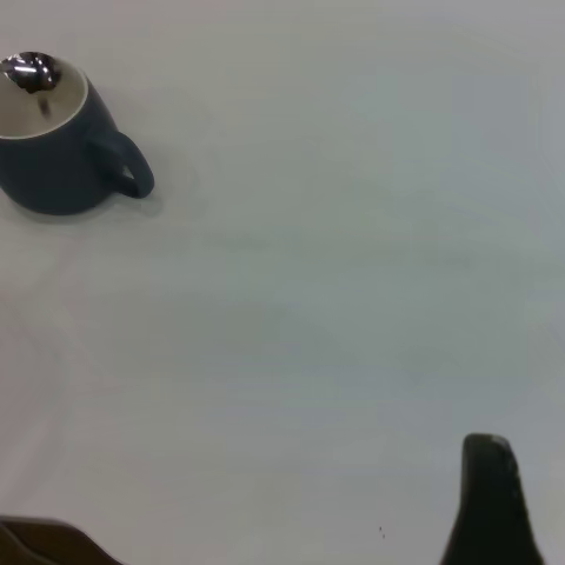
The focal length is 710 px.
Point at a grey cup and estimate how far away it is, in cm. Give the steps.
Position in the image: (53, 165)
Opposite edges: (77, 68), (77, 213)
Size in the image = 213 - 68 = 145 px
Physical size ≈ 11.0 cm
Distance = focal length × physical size / size in the image = 710 × 11.0 / 145 = 53.9 cm
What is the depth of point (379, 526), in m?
0.451
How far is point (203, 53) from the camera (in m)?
0.644
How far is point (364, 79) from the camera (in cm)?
63.2
